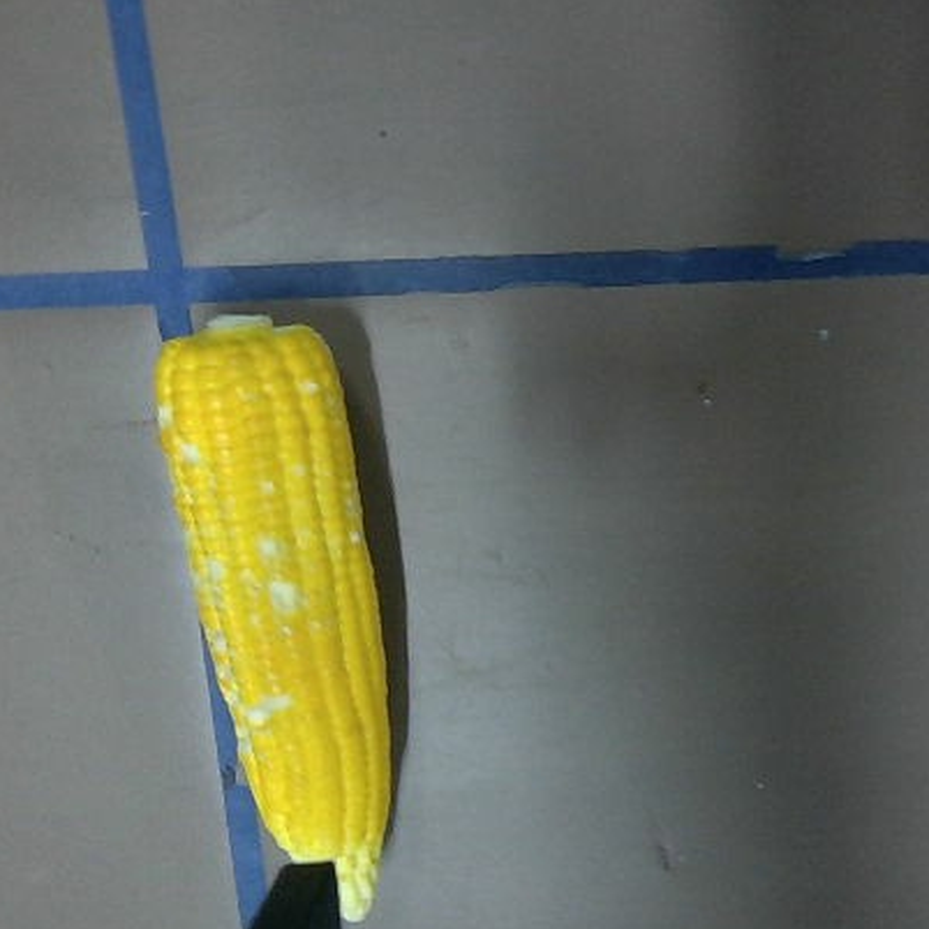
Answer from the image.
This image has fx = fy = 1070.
Centering the claw on the corn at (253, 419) means moving it 9.5 cm to the left and 6.5 cm up.
Ignoring sideways offset, the corn is ahead of the fingertips along the approach axis by 11.9 cm.
